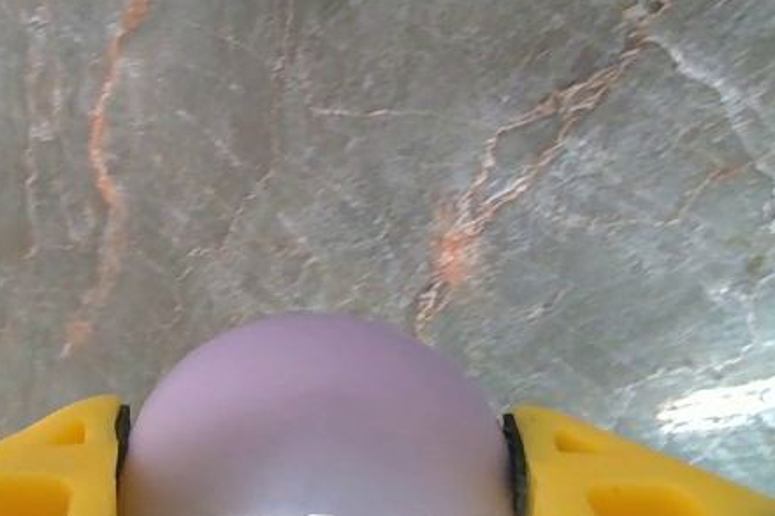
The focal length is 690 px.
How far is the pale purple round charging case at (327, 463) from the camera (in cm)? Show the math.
True size ~ 4.2 cm
Edges: (125, 463), (508, 463)
Apparent size = 508 - 125 = 383 px
Distance from the camera = focal length * true size / apparent size = 690 * 4.2 / 383 = 7.6 cm
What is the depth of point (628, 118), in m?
0.121
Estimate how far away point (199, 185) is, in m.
0.187
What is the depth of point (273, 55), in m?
0.156
